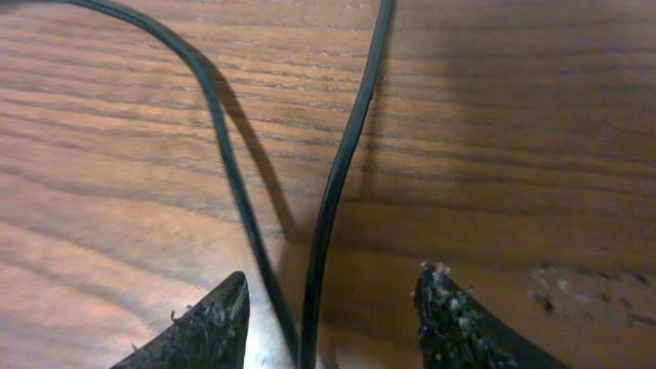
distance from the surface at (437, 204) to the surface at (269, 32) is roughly 9.6 centimeters
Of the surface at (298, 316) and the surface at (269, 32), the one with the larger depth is the surface at (269, 32).
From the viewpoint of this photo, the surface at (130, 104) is 13.6 centimeters away.
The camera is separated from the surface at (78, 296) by 12.4 centimeters.
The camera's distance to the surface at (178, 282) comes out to 12.1 centimeters.
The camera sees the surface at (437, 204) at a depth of 11.8 centimeters.
